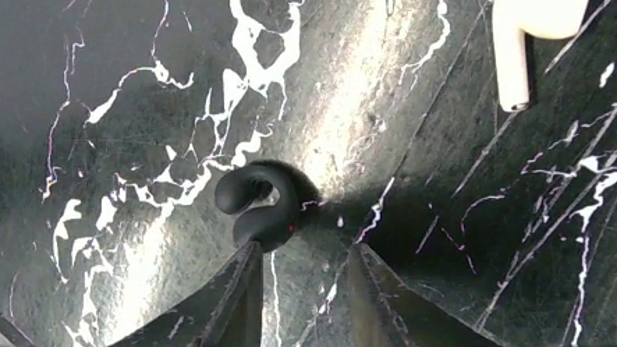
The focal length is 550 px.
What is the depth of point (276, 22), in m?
0.15
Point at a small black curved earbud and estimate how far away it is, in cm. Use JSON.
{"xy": [269, 225], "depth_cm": 15.6}
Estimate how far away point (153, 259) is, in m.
0.19
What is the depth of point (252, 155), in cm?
16.2
